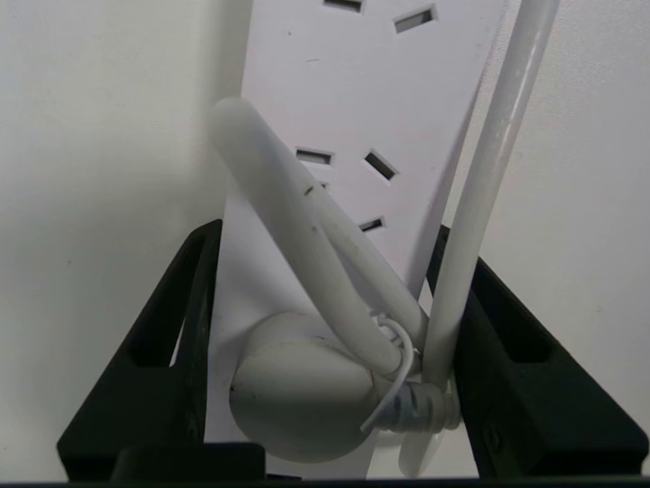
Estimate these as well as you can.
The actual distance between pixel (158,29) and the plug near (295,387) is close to nine centimetres.
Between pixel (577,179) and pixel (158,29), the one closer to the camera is pixel (158,29).
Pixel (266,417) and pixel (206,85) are nine centimetres apart.
